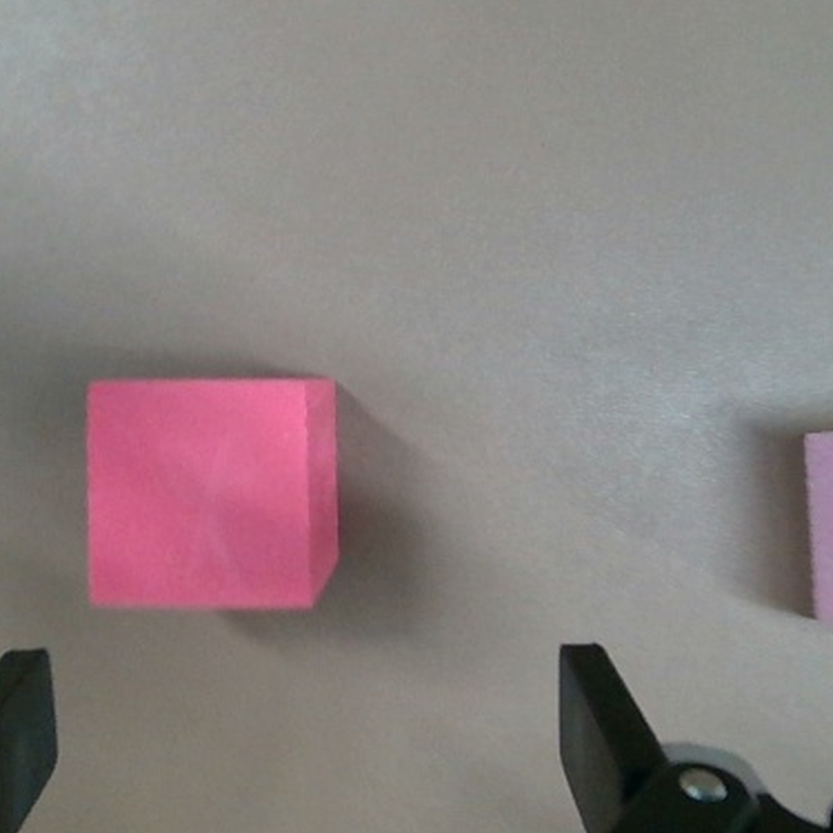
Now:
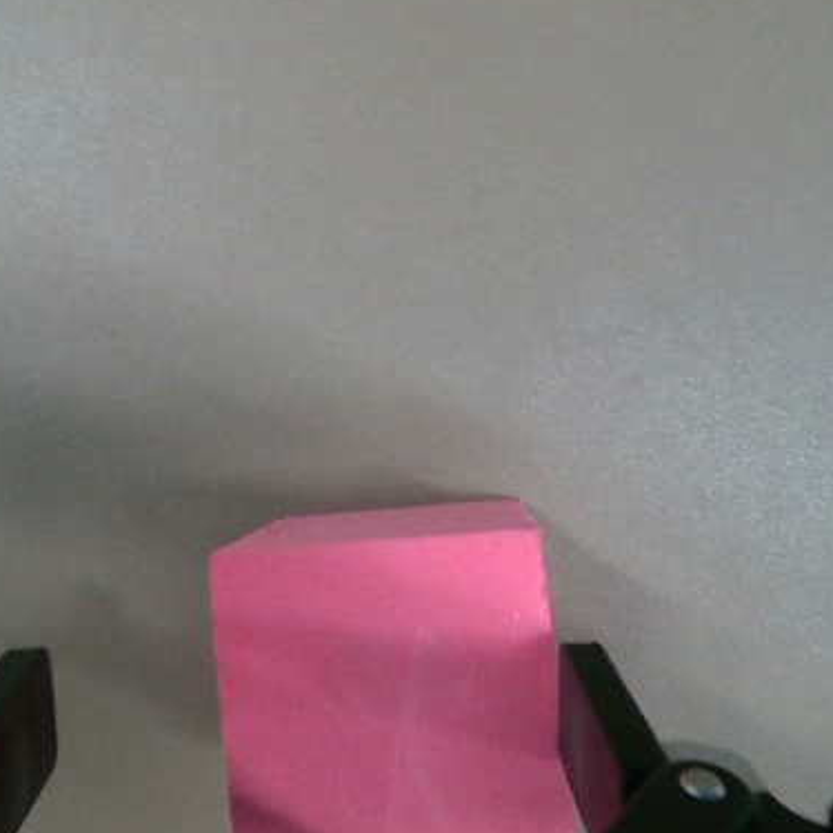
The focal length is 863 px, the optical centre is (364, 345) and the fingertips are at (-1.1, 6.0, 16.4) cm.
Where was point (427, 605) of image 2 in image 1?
[239, 443]
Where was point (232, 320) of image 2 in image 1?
[137, 231]
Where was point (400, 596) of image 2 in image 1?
[222, 436]
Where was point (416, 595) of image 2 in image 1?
[232, 436]
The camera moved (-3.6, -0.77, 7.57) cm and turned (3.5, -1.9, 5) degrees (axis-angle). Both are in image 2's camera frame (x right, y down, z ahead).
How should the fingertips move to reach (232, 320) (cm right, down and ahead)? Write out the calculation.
Same point in image 1: (137, 231)
Lens distortion: small
With the camera's turn undone = (137, 231) rotated by (-3.5, 1.9, -5) degrees = (162, 304)
Shift in x = 162 - 232 = -70 px
Pixels from centre = 162 - 364 = -202 px
Depth = (focal length · move right - pixels from centre · move ahead) / shift = (863 · (-3.6) - (-202) · 7.57) / (-70) = (-3106.8 - (-1529.14)) / (-70) = -1577.66 / (-70) = 22.5 cm
Right of the camera = (x - centre x) · depth / focal length = (232 - 364) · 22.5 / 863 = -3.4 cm
Down from the camera = (y - centre y) · depth / focal length = (320 - 345) · 22.5 / 863 = -0.7 cm
From the fingertips = (right, down, depth) - fingertips = (-3.4, -0.7, 22.5) - (-1.1, 6.0, 16.4) = (-2.3, -6.7, 6.1) cm
Between the fingers? no
